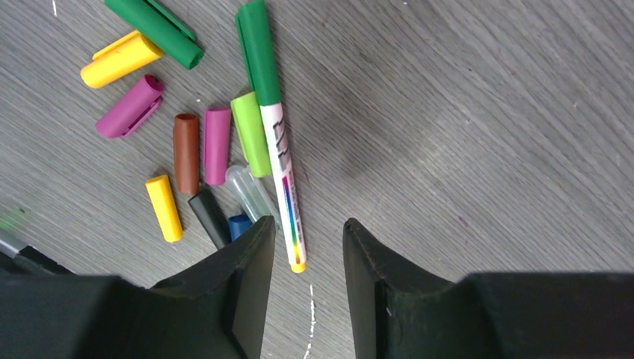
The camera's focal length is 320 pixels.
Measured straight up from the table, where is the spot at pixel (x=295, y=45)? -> 0.000 m.
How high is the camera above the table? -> 0.150 m.
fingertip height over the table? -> 0.028 m.
